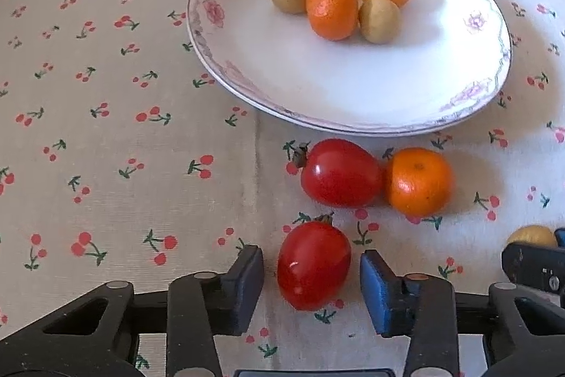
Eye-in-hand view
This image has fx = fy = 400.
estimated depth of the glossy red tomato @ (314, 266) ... 15cm
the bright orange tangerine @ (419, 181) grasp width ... 3cm
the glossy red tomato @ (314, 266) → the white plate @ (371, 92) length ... 11cm
